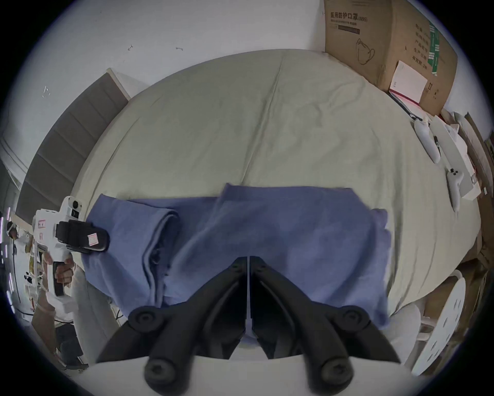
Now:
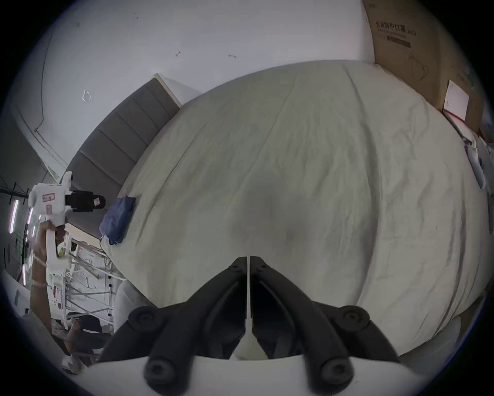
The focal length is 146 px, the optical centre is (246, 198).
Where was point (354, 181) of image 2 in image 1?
[232, 152]
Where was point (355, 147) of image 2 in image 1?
[247, 121]
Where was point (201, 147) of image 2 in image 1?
[130, 139]
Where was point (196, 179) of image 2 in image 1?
[120, 168]
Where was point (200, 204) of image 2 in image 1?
[118, 189]
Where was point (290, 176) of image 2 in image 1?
[179, 155]
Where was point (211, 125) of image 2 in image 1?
[142, 118]
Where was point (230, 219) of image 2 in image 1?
[133, 198]
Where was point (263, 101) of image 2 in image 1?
[188, 91]
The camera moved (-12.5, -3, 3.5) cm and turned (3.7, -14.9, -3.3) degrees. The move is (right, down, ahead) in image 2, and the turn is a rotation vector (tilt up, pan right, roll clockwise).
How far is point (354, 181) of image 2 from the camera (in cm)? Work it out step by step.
Match in image 1: (232, 152)
Lens distortion: too large to triangulate
Estimated depth ≈ 18.4 cm
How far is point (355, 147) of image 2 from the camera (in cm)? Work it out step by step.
Match in image 1: (247, 121)
Lens distortion: too large to triangulate
Estimated depth ≈ 20.7 cm
